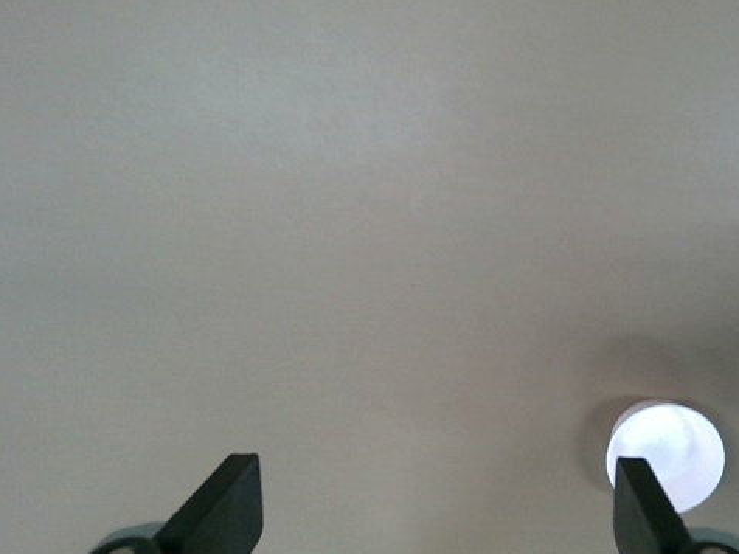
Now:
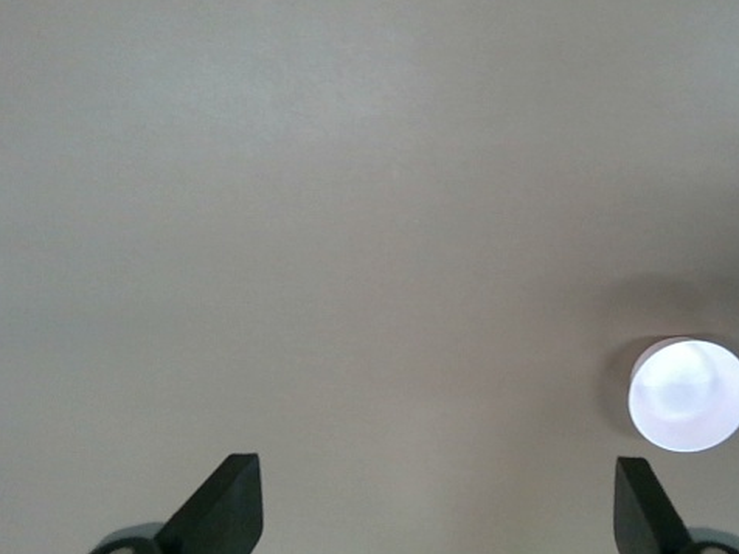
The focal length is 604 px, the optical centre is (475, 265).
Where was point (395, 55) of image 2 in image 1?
[430, 97]
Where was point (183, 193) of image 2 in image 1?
[211, 196]
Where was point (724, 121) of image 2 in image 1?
[730, 202]
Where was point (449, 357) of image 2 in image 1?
[439, 388]
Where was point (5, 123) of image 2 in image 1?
[56, 108]
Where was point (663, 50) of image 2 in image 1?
[681, 128]
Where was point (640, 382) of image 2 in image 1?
[620, 438]
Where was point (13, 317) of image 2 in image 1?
[29, 290]
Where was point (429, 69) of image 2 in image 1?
[460, 114]
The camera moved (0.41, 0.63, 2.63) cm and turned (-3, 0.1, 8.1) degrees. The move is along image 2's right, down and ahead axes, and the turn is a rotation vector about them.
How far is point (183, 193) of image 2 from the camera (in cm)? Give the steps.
Same point in image 1: (211, 196)
Lens distortion: small
Without the rotation = (211, 196) rotated by (3, -0.1, -8.1) degrees = (199, 202)
Parallax in x = 199 - 183 = 16 px
Pixels from centre = 199 - 475 = -276 px
Depth = (focal length * move right - pixels from centre * move ahead) / parallax = (604 * 0.41 - (-276) * 2.63) / 16 = (247.64 - (-725.88)) / 16 = 973.52 / 16 = 60.8 cm
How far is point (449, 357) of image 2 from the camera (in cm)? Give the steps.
Same point in image 1: (439, 388)
Lens distortion: small
Without the rotation = (439, 388) rotated by (3, -0.1, -8.1) degrees = (454, 359)
Parallax in x = 454 - 449 = 5 px, too small to triangulate
Estimated depth ~ 63.4 cm
